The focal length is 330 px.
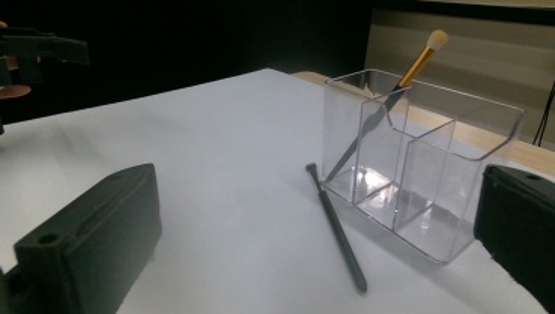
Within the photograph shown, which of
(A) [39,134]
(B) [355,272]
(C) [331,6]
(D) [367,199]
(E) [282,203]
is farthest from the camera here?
(C) [331,6]

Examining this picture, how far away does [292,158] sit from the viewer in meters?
0.354

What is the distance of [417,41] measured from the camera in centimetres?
146.6

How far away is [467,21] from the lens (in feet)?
4.178

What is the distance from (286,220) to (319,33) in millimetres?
971

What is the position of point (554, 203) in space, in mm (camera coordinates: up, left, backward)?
(-10, -58, -66)

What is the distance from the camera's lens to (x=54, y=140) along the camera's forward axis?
41.4 centimetres

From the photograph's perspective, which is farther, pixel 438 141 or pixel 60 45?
pixel 60 45

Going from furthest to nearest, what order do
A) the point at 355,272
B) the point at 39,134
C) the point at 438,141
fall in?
the point at 39,134
the point at 438,141
the point at 355,272

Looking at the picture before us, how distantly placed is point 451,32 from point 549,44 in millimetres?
349

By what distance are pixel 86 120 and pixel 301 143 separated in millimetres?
308

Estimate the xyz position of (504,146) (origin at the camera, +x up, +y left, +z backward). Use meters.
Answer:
(0.006, -0.137, -0.191)

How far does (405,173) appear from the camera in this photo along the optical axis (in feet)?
0.723

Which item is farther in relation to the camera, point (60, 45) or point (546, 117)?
point (546, 117)

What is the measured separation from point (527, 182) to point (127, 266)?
3.66 inches

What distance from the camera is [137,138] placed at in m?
0.407

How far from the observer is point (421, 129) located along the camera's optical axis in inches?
10.20

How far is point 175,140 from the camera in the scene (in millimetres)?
401

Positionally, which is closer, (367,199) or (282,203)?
(367,199)

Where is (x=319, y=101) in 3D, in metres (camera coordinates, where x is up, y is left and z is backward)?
(0.084, -0.064, -0.491)

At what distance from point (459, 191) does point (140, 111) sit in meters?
0.433

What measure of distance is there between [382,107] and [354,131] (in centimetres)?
3.7

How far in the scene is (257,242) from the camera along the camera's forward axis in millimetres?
250
